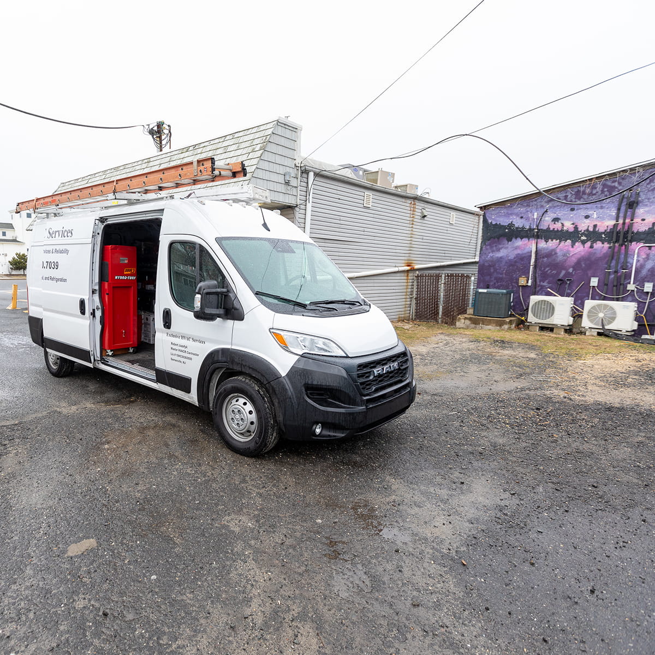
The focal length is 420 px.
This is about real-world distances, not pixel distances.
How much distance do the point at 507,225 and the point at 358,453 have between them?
11.7 m

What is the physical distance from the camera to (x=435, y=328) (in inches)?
510

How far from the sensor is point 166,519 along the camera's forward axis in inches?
116

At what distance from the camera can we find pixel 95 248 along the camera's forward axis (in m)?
5.24

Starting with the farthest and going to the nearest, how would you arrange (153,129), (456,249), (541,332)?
(153,129) > (456,249) > (541,332)

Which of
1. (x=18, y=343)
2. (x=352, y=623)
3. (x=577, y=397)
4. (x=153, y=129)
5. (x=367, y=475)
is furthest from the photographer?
(x=153, y=129)

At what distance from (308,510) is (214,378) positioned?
1.59 meters

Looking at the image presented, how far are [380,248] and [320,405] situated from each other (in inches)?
415

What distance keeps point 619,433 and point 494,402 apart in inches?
56.8

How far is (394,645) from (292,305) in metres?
2.57

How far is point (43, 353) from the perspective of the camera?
26.0 feet

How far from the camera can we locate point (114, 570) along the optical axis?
97.5 inches

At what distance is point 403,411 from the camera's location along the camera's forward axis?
4.10 m

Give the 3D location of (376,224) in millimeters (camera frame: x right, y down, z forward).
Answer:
(1506, -3171, 13086)

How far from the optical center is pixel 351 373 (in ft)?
11.6

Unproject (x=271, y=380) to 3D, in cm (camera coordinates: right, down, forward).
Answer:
(-47, 44, 355)

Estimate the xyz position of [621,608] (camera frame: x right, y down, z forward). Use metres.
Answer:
(1.60, 1.53, 2.31)

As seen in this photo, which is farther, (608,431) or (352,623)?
(608,431)

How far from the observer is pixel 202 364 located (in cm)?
407

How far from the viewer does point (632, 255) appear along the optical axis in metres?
11.5

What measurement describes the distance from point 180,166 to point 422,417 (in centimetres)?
419

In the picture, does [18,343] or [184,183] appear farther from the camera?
[18,343]
